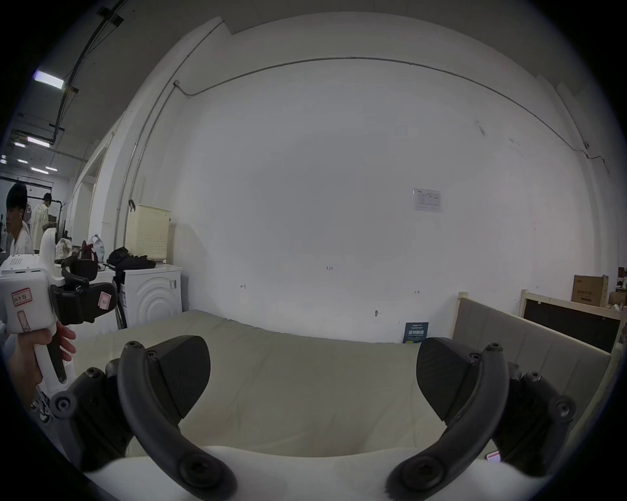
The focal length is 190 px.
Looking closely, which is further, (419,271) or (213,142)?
(213,142)

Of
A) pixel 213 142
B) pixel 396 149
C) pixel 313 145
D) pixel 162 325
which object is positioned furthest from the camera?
pixel 213 142

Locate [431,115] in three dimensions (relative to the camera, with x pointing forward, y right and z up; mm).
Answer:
(1098, 1008, 1161)

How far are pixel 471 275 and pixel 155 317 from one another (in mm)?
2361

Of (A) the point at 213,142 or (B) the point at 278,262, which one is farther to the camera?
(A) the point at 213,142

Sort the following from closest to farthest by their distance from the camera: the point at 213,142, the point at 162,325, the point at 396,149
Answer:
the point at 162,325
the point at 396,149
the point at 213,142

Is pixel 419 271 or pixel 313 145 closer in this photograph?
pixel 419 271

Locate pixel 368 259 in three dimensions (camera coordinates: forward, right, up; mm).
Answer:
(1181, 356, -55)

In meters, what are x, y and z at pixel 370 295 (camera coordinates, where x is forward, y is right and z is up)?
(1.167, 0.374, -0.295)

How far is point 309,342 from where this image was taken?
1.053 meters

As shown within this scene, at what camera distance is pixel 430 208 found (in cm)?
110.5

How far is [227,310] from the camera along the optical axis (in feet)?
4.486

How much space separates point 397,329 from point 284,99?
7.146 feet

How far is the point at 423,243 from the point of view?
1109 mm

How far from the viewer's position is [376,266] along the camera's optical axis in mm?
1168

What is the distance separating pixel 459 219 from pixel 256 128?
184.1 centimetres

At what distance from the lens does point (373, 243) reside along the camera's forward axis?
3.867 ft

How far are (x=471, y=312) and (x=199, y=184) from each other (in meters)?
2.394

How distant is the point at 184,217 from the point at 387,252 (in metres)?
1.830

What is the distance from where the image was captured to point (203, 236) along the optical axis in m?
1.452

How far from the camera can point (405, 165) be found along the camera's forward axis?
1.147 metres

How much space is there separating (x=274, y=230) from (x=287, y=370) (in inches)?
36.31

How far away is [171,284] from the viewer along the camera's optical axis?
1219mm
